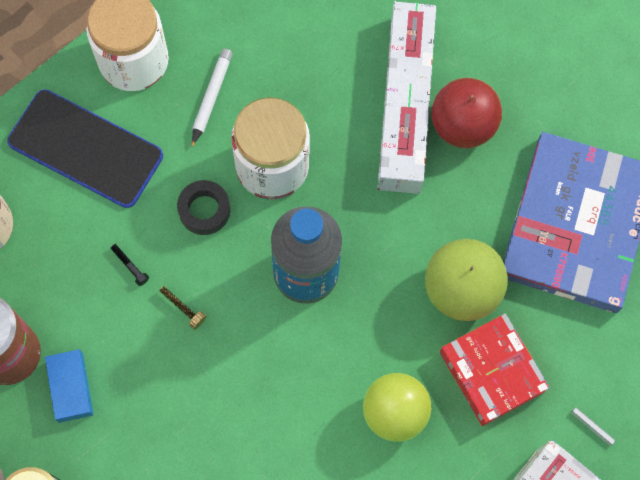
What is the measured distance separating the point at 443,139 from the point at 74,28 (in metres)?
1.096

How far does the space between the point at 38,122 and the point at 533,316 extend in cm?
56.2

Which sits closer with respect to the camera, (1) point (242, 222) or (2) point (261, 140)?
(2) point (261, 140)

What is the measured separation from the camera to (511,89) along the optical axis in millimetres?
1342

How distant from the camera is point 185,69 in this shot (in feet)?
4.406

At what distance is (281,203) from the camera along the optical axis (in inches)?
51.16

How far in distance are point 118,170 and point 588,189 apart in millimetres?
494

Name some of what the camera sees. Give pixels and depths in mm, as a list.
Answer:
- marker (211, 94): 1321 mm

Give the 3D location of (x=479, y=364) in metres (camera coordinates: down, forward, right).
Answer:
(0.124, 1.225, 0.159)

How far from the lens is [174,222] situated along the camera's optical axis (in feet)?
4.237

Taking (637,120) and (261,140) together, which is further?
(637,120)

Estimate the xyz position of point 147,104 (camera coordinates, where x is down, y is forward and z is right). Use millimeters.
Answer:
(-147, 1330, -187)

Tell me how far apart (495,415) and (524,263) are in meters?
0.161

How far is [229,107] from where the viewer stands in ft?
4.366

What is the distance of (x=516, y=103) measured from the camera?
4.387ft

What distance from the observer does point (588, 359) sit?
125.6 cm

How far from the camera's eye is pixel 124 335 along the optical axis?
1.255 metres

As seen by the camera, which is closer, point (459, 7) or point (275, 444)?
point (275, 444)
